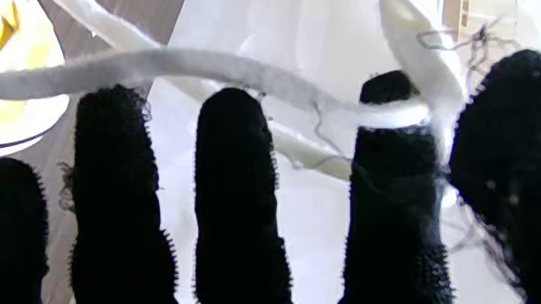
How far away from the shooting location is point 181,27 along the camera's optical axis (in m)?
0.676

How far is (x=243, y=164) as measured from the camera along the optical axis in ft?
0.297

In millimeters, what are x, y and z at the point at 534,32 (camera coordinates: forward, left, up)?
(741, -360, 166)

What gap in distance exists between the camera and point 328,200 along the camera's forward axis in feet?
1.944

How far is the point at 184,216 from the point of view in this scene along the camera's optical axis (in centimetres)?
56.4

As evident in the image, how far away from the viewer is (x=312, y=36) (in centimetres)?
68.1

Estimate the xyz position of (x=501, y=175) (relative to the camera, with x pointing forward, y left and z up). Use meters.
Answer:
(0.068, -0.029, -0.003)

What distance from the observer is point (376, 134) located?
3.94 inches

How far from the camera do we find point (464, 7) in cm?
74.5

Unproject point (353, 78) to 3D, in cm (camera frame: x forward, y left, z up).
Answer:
(67.2, -10.5, 9.6)

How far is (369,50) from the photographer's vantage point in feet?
2.238

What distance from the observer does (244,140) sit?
9.0cm
